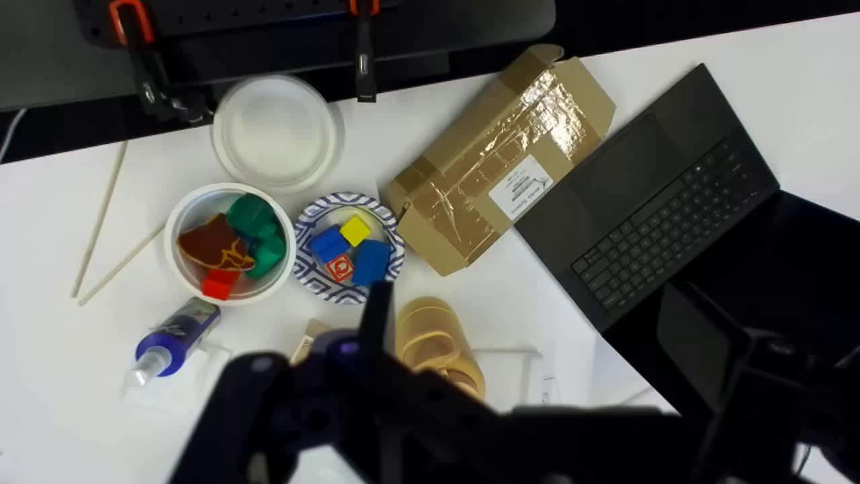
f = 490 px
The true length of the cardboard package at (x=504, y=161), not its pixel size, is 32 cm.
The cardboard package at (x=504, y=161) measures 16 cm across.
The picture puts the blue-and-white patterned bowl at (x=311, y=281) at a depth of 66 cm.
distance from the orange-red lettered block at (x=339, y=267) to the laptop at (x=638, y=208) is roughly 44 cm
